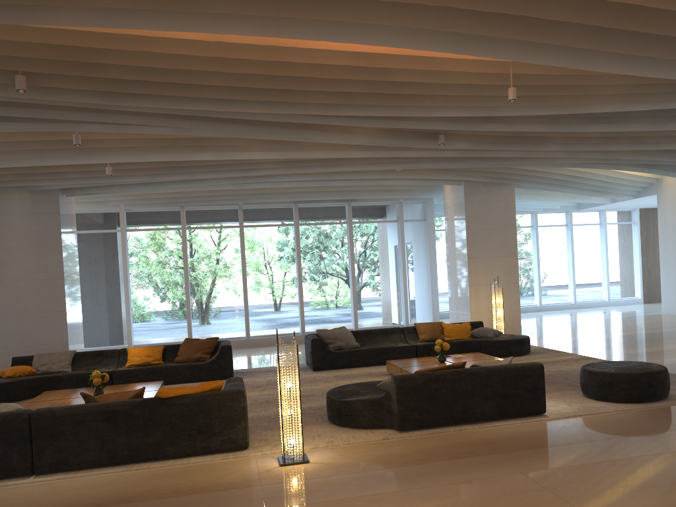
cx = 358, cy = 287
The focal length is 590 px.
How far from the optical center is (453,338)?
10.9 metres

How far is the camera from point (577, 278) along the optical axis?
2113cm

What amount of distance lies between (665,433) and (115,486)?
193 inches

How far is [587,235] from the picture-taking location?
21.2m

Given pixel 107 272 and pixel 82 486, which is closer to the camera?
pixel 82 486

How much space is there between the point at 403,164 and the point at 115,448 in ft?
22.8

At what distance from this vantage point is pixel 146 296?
1414cm

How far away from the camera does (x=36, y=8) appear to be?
4098 mm

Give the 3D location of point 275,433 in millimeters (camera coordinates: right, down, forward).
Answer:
(-868, 1534, 6147)

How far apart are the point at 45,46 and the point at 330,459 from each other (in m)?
4.54

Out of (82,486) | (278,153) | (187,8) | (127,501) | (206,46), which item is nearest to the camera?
(187,8)

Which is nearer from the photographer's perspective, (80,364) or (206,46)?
(206,46)

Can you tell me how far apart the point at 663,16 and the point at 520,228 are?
1554cm

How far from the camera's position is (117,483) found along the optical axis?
4.89 meters

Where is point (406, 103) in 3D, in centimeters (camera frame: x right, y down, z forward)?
(56, -216, 686)

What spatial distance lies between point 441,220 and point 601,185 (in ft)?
18.5

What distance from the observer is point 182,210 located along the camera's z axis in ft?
46.3

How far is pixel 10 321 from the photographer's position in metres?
11.1

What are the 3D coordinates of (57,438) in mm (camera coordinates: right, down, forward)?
(-2660, 1340, 5182)

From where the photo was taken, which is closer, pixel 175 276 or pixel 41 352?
pixel 41 352

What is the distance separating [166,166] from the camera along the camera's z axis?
33.0 feet

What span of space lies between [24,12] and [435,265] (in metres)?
12.4

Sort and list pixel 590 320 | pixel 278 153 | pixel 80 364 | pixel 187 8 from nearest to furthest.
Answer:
pixel 187 8 < pixel 278 153 < pixel 80 364 < pixel 590 320
